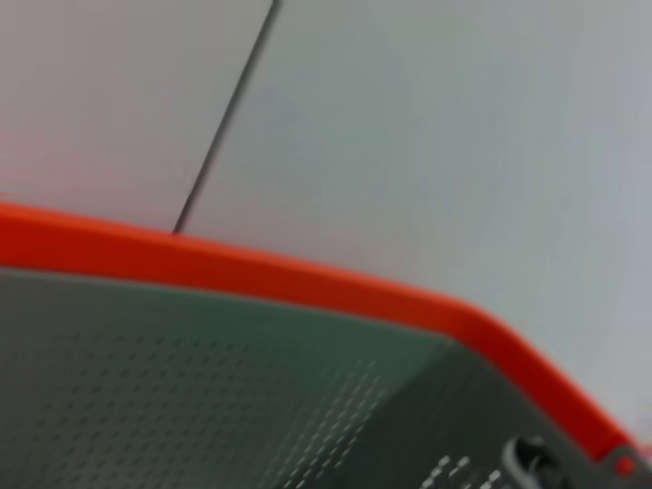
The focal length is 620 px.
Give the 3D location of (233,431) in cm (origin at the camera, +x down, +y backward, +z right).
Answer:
(10.8, -36.8, -5.1)

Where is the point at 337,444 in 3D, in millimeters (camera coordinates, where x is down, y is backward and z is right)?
(131, -416, 12)

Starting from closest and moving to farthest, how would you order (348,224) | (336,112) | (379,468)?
(336,112) < (348,224) < (379,468)

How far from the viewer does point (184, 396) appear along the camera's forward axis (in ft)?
1.095

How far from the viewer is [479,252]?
436 mm

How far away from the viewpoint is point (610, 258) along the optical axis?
52.6 cm

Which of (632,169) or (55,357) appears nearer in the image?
(55,357)

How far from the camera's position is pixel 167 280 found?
0.951 ft

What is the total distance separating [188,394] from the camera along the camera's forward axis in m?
0.335

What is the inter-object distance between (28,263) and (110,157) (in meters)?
0.056

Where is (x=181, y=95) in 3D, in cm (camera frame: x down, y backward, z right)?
(-6.6, -27.0, -6.0)

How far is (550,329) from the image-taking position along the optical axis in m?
0.545

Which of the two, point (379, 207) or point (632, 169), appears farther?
point (632, 169)

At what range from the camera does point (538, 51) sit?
35.3 cm

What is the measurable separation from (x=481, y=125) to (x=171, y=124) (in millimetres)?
185

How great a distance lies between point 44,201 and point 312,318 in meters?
0.151

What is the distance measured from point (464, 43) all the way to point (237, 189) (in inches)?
5.52

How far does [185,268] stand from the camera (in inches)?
11.51

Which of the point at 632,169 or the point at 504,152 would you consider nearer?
the point at 504,152

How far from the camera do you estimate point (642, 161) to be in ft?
1.531

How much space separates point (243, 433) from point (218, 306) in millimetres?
101

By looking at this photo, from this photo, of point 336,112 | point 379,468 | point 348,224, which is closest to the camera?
point 336,112

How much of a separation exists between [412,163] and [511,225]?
11.9 cm
